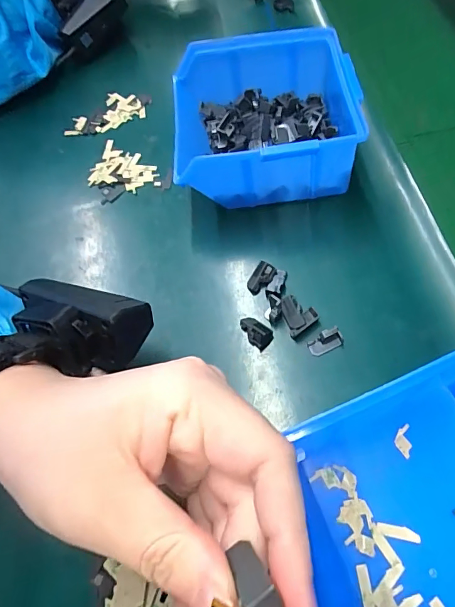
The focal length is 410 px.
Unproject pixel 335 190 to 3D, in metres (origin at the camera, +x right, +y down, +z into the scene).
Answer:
(0.085, -0.087, 0.298)

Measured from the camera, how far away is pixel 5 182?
1.198 feet

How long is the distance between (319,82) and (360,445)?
0.285m

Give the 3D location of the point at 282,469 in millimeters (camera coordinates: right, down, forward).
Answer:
(18, 50, 129)

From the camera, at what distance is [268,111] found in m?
0.330

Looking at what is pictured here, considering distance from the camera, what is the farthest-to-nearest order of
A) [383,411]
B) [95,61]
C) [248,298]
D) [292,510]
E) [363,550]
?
[95,61], [248,298], [383,411], [363,550], [292,510]

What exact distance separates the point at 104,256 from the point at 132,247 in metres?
0.022

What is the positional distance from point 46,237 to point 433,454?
308 millimetres

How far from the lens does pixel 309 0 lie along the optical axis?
1.393 ft

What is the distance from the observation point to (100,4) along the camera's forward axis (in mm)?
385

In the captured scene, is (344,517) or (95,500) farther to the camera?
(344,517)

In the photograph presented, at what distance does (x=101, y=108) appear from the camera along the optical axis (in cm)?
38.5

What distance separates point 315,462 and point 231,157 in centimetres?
18.8

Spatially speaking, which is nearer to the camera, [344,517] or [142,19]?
[344,517]

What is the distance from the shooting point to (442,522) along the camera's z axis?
0.680ft

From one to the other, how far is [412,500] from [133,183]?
294 mm

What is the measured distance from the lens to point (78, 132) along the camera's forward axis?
37.2 centimetres

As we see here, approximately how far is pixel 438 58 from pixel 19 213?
3.169 feet

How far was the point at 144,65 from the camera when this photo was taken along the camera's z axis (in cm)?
43.6

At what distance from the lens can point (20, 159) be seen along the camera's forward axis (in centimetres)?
37.6

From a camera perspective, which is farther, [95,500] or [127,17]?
[127,17]

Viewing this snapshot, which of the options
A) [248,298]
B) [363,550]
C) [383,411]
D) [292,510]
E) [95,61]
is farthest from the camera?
[95,61]

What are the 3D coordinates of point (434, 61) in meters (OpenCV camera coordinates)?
(0.483, -0.562, 0.849)
